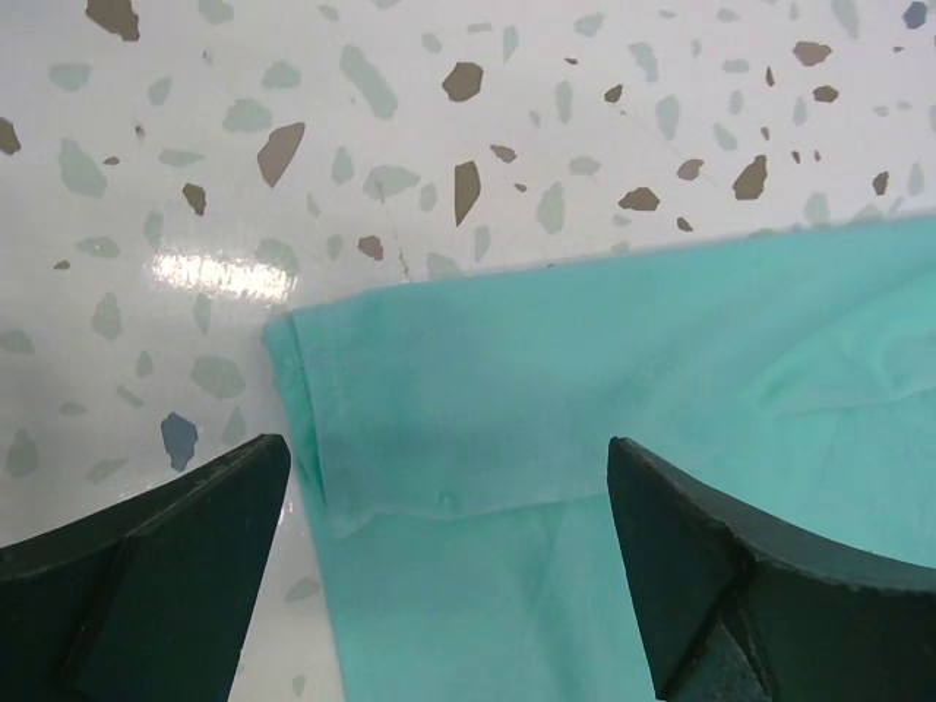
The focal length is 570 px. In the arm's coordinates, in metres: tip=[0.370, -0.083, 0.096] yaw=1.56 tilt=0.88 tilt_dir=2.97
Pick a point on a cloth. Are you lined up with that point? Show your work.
Cloth: pixel (457, 408)
Going straight down, the gripper lands at: (413, 419)
Error right in the image ≈ 0.018 m
Error up in the image ≈ 0.004 m
Image right, in the arm's axes = (cos(yaw), sin(yaw)) = (cos(1.56), sin(1.56)) = (0.011, 1.000)
Image up, in the arm's axes = (-sin(yaw), cos(yaw)) = (-1.000, 0.011)
Move = error right · image right + error up · image up = 0.018 · (0.011, 1.000) + 0.004 · (-1.000, 0.011) = (-0.004, 0.018) m
New position = tip + move = (0.370, -0.083) + (-0.004, 0.018) = (0.366, -0.065) m
Distance to move = √((-0.004)² + 0.018²) = 0.018 m
Lined up (within 0.02 m)? 0.018 < 0.02, so yes
